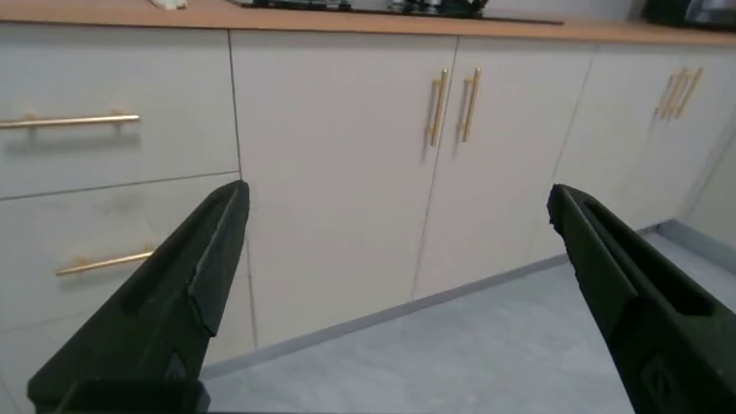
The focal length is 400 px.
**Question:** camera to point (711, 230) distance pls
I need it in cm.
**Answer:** Roughly 160.2 cm from the viewpoint.

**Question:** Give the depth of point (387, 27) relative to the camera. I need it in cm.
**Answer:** About 68.2 cm.

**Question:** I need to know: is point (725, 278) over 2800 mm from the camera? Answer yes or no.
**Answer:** no

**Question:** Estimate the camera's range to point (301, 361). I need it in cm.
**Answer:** The depth is 101.0 cm.

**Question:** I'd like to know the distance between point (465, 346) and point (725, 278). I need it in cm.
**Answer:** Around 122.7 cm, point to point.

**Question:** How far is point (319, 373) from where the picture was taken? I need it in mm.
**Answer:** Somewhere near 988 mm.

